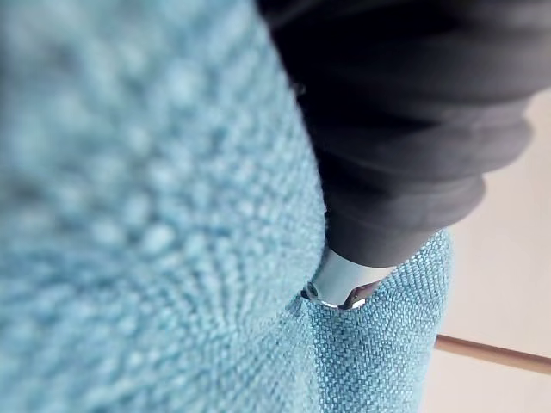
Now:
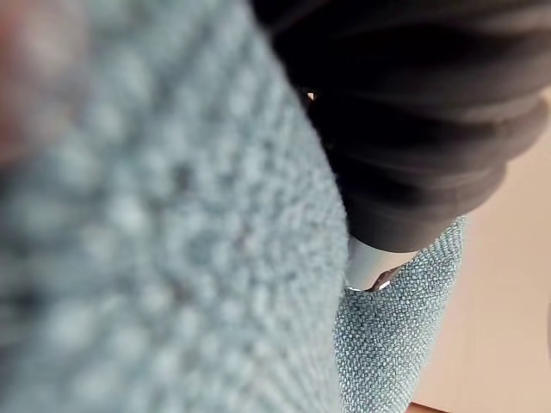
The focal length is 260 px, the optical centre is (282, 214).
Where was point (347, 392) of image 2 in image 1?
out of view
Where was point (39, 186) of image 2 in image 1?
out of view
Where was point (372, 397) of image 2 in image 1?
out of view
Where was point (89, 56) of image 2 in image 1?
out of view
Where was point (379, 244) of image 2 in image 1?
on the gripper
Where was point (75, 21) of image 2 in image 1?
out of view
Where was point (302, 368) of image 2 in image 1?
out of view
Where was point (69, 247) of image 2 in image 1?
out of view
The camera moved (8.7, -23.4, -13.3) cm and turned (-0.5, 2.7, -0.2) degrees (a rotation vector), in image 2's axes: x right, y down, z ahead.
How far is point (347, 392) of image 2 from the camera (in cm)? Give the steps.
In image 1: out of view, so can't triangulate
Estimated depth ≈ 10.4 cm
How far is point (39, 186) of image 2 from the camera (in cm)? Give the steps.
In image 1: out of view, so can't triangulate
Estimated depth ≈ 3.1 cm
